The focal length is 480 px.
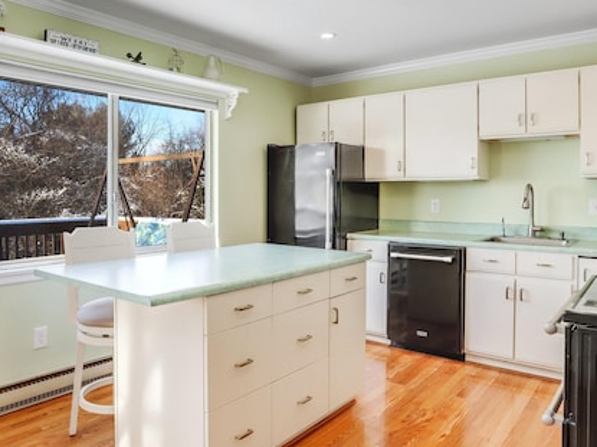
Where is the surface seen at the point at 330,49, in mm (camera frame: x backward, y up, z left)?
(-3873, 1420, -256)

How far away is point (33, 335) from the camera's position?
2818 millimetres

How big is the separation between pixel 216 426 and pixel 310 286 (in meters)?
0.78

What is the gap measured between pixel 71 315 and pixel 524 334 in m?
2.86

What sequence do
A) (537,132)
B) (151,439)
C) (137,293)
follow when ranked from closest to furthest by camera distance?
(137,293) < (151,439) < (537,132)

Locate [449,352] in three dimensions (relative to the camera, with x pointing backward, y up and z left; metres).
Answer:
(-3.65, -0.94, -1.11)

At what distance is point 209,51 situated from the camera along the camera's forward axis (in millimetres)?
3763

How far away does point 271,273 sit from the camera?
2.12m

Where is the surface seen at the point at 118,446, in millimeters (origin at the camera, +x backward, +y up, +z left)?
(-2219, -1006, 816)

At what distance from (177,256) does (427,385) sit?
5.84ft

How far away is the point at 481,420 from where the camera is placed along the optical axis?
2.70 m

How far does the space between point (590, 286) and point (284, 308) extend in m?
1.21

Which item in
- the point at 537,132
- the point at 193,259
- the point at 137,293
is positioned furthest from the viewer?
the point at 537,132

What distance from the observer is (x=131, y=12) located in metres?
3.00

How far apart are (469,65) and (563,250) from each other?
1705 mm

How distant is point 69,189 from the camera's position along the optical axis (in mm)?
3069

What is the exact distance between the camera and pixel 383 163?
13.7 ft

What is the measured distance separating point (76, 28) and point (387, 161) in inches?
101

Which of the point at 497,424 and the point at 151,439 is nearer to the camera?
the point at 151,439

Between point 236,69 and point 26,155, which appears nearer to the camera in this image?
point 26,155

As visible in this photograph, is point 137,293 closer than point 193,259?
Yes

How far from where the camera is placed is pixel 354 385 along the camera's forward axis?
2.79 metres

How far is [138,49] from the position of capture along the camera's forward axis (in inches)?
130
